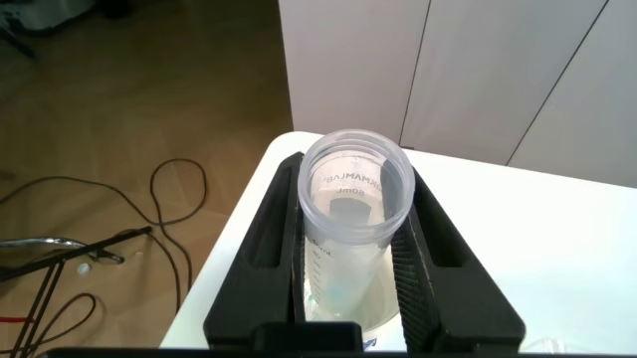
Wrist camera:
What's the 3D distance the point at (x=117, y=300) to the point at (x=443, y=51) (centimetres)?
124.6 cm.
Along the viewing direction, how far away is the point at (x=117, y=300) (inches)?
39.8 in.
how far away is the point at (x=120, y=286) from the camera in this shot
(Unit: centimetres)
103.6 cm.
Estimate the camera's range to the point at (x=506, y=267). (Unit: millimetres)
228 mm.
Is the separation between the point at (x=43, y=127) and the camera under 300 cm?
Yep.
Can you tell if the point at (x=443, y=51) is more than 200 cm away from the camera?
Nope.
